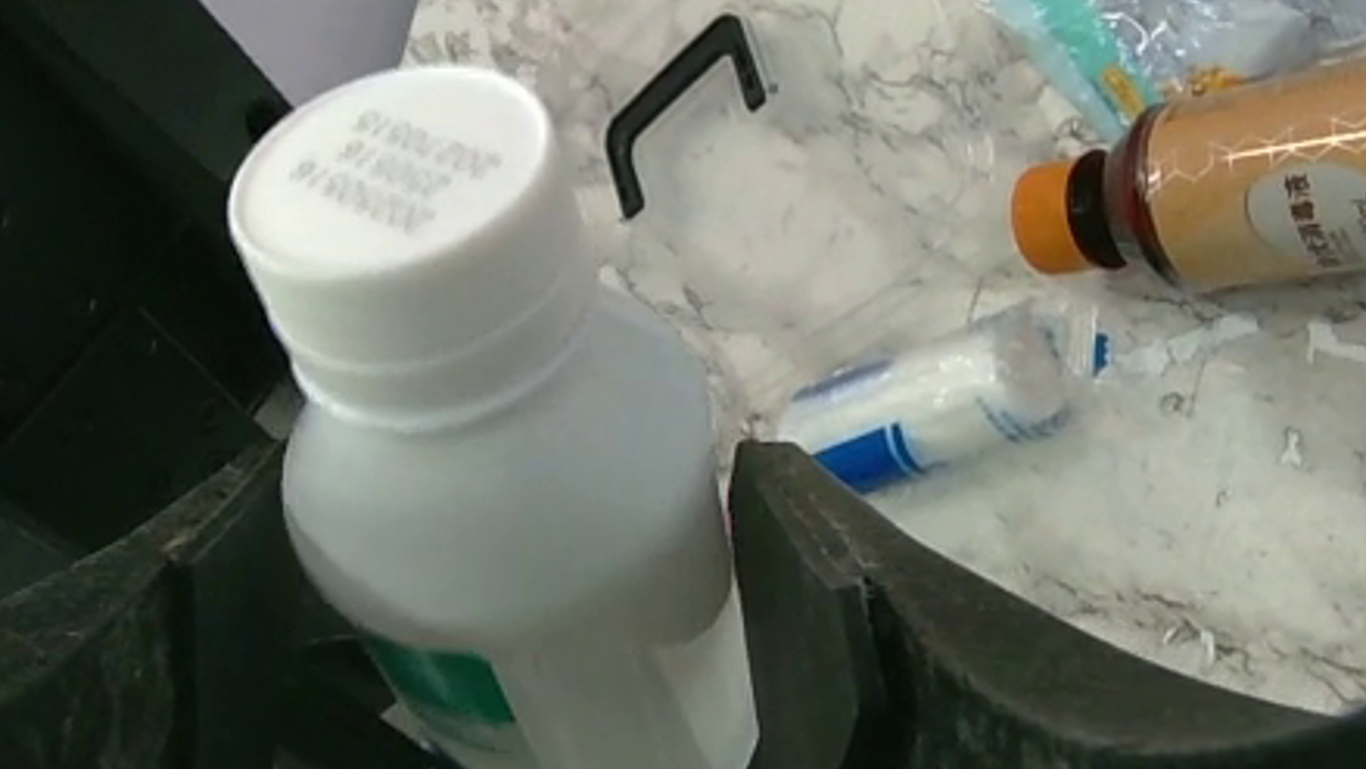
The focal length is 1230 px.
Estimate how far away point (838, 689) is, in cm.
9.2
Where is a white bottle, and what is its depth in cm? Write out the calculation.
Position in the image: (502, 505)
Edge pixels: (286, 512), (711, 429)
Size in the image = sqrt((711 - 286)^2 + (512 - 429)^2) = 433 px
True size: about 4.5 cm
Depth = focal length * true size / size in the image = 1230 * 4.5 / 433 = 12.8 cm
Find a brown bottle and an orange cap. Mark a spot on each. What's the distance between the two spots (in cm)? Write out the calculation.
Brown bottle: pixel (1361, 163), depth: about 23.4 cm
Orange cap: pixel (1043, 235), depth: about 29.9 cm
Difference in the image plane: about 3.8 cm
Depth difference = 29.9 - 23.4 = 6.5 cm
Straight-line distance = sqrt(difference in the image plane^2 + depth difference^2) = sqrt(3.8^2 + 6.5^2) = 7.5 cm
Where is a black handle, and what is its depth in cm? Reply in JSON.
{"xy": [726, 38], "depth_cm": 41.5}
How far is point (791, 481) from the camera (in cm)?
12.5
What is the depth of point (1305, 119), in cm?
24.3
